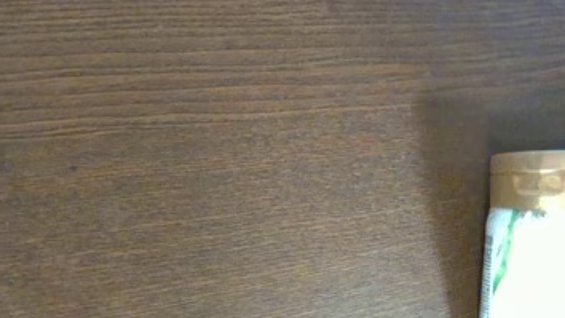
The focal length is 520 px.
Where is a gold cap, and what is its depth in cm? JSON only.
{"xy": [546, 181], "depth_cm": 23.5}
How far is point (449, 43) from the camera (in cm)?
28.3
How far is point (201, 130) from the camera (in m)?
0.251
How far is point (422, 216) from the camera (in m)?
0.271
